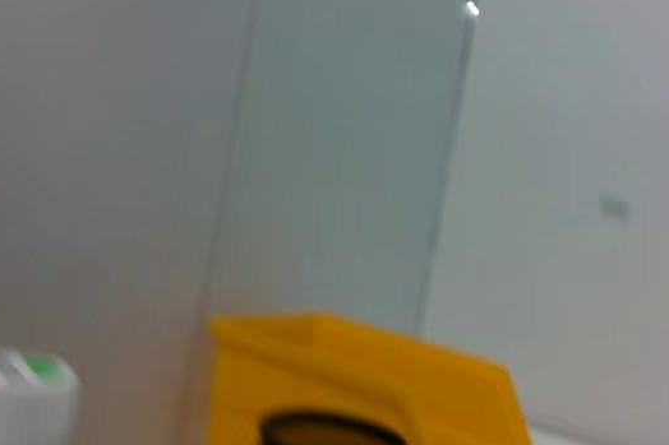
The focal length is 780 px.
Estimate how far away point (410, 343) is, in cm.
63.3
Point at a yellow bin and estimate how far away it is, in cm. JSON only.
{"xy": [450, 401], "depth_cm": 60.5}
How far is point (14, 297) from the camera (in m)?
0.49
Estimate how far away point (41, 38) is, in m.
0.48
